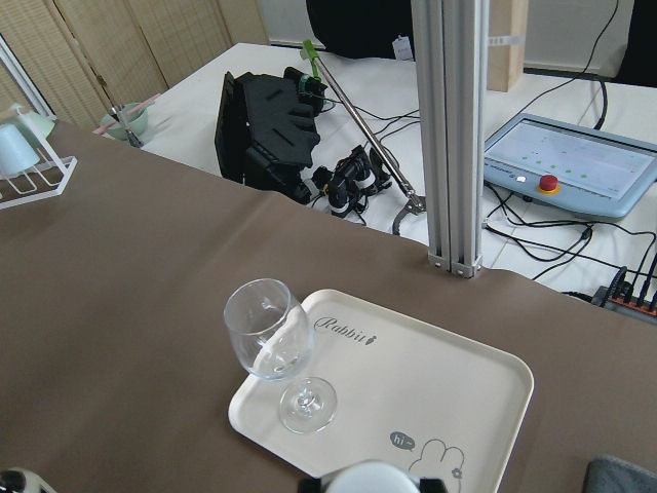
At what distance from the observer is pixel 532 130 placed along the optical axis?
958 mm

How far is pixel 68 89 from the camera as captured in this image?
68.55 inches

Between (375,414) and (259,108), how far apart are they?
2.229 ft

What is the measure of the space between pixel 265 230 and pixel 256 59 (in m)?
0.993

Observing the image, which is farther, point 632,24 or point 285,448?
point 632,24

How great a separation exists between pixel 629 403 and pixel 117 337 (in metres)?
0.662

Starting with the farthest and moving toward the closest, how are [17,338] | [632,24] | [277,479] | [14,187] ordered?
1. [632,24]
2. [14,187]
3. [17,338]
4. [277,479]

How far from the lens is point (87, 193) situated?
100.5 centimetres

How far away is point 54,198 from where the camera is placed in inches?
40.14

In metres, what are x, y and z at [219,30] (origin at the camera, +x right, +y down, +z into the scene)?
(-0.549, -1.067, 2.357)

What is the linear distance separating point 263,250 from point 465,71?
43.7 cm

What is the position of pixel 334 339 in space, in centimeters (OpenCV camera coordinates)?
(0.6, 12.4, 62.1)

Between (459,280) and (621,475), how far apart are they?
0.280 m

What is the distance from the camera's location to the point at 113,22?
187.5 centimetres

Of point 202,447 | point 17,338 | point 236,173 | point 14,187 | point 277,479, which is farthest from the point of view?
point 14,187

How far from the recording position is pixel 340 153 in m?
1.111

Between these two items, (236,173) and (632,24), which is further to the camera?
(632,24)

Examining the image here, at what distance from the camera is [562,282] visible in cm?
73.0

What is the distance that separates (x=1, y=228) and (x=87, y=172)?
207 millimetres

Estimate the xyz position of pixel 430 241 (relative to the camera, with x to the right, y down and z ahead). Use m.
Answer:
(0.136, -0.004, 0.641)

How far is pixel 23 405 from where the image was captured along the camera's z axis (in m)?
0.653

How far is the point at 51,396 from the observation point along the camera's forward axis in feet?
2.140

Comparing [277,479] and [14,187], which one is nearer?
[277,479]
